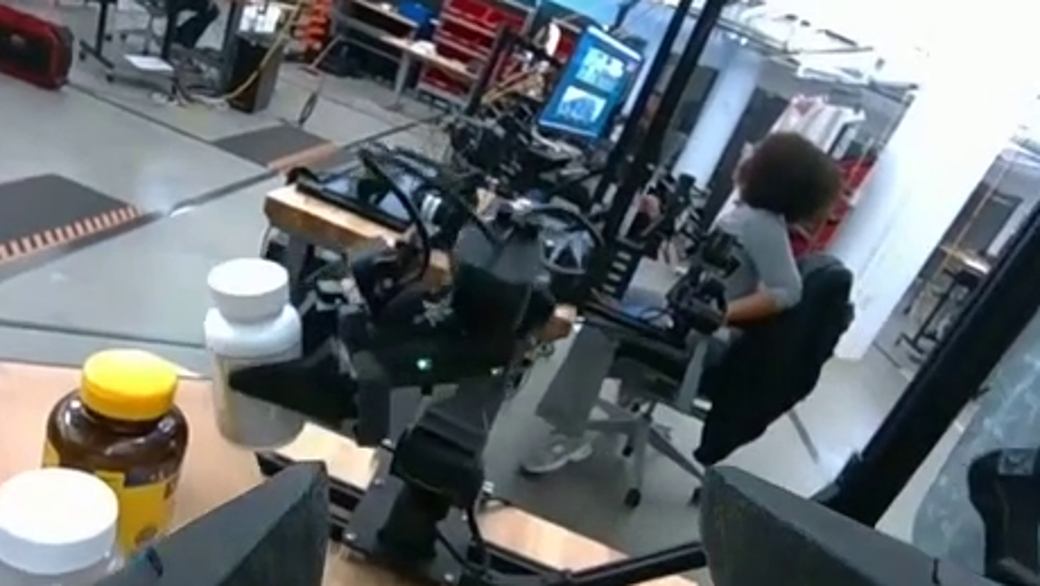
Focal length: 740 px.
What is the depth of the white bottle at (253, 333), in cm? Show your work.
Physical span ≈ 13.5 cm
Opposite edges: (253, 259), (253, 446)
Span in the image = 446 − 259 = 187 px
Depth = focal length × physical span ÷ span in the image = 740 × 13.5 ÷ 187 = 53.4 cm
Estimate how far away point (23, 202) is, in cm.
314.0
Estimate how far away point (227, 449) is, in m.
0.580
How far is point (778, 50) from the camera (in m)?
4.778
